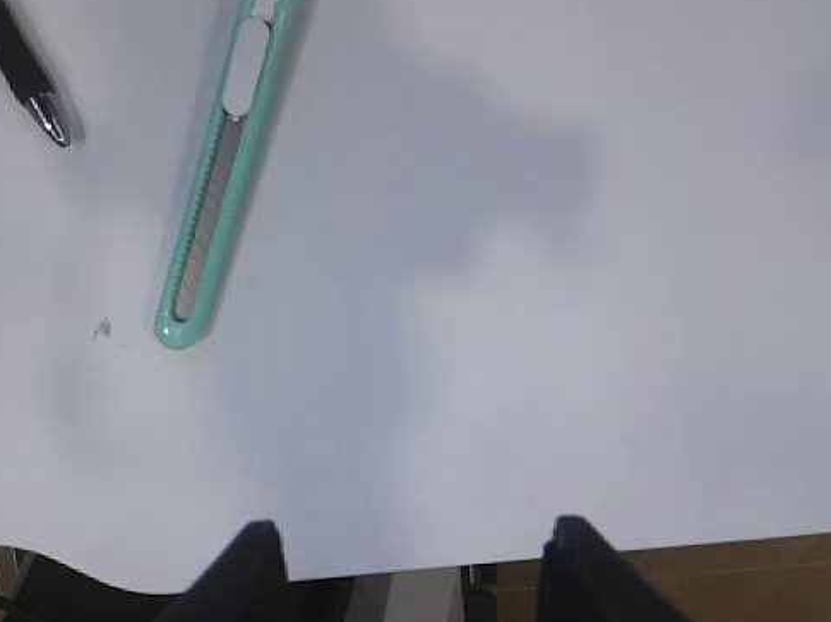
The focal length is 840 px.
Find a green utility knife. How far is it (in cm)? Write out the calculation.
Location: (215, 215)
Opposite edges: (200, 158), (253, 173)
Size in the image = √((253 - 200)² + (173 - 158)²) = 55 px
Real size ≈ 1.7 cm
Distance from the camera = focal length · real size / size in the image = 840 · 1.7 / 55 = 26.0 cm
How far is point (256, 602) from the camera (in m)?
0.098
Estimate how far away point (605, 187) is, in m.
0.266
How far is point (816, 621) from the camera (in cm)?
117.5
